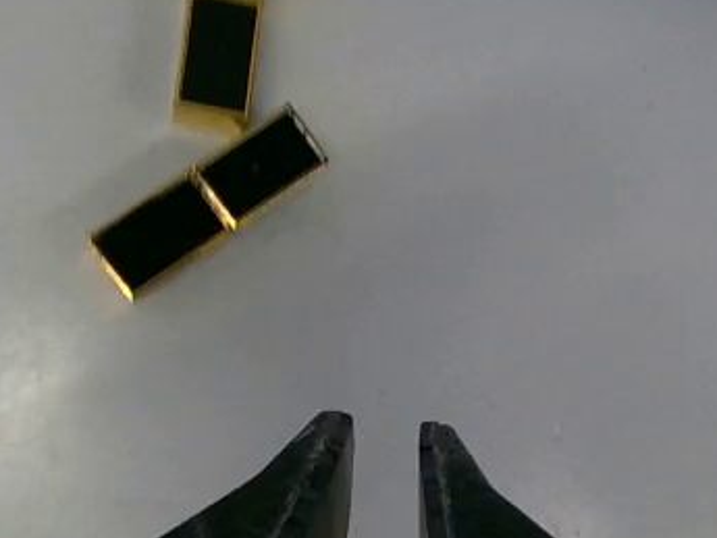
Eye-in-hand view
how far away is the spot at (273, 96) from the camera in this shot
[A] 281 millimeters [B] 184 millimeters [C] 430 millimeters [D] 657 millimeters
[A]
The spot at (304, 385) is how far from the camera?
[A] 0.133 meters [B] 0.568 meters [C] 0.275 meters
[C]
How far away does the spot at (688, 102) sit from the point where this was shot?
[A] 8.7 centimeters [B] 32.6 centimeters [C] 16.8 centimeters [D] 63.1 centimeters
[B]
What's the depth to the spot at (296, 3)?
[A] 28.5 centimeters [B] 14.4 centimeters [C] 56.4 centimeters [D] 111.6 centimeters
[A]
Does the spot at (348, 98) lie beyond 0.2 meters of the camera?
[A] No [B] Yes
[B]
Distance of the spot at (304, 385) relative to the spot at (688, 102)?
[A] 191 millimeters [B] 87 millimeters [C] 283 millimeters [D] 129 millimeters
[A]
